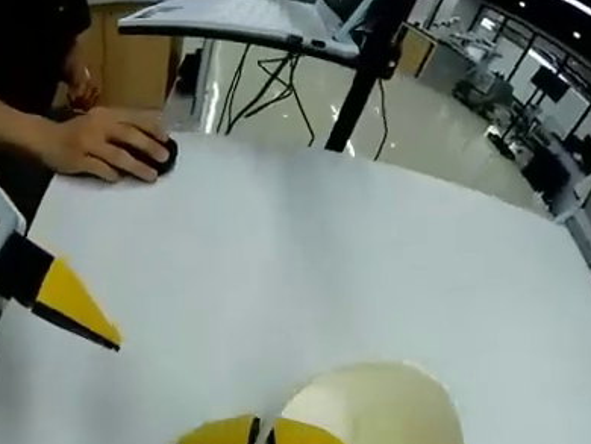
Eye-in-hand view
Input: How much distance separates the camera from the mouse at (171, 156)?
[a] 31.9cm
[b] 21.6cm
Output: [a] 31.9cm
Input: How much distance separates the camera from the surface at (181, 62)?
[a] 124.4cm
[b] 178.8cm
Output: [b] 178.8cm
Input: How much distance separates the camera from the surface at (232, 155)?
[a] 19.1cm
[b] 37.9cm
[c] 75.0cm
Output: [b] 37.9cm
Input: How much distance separates the camera from the surface at (158, 43)?
[a] 78.5cm
[b] 222.5cm
[c] 374.5cm
[d] 132.2cm
Output: [d] 132.2cm
Input: How much distance separates the camera from the surface at (240, 281)?
[a] 55.4cm
[b] 115.2cm
[c] 12.8cm
[d] 26.6cm
Output: [d] 26.6cm
